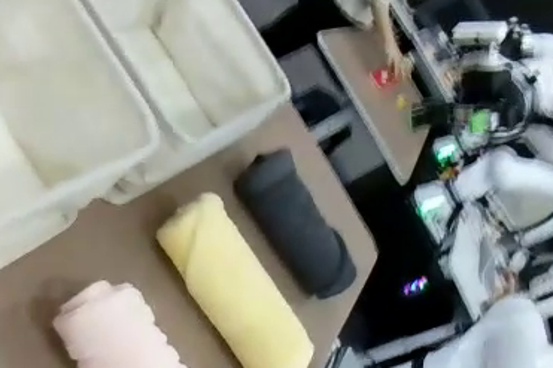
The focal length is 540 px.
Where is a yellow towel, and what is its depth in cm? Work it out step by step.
Position in the image: (227, 280)
Opposite edges: (206, 315), (267, 275)
Size in the image = sqrt((267 - 206)^2 + (315 - 275)^2) = 73 px
Physical size ≈ 7.4 cm
Depth = focal length * physical size / size in the image = 540 * 7.4 / 73 = 54.7 cm
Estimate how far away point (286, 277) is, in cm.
72.0
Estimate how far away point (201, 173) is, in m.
0.66
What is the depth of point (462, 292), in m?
1.95
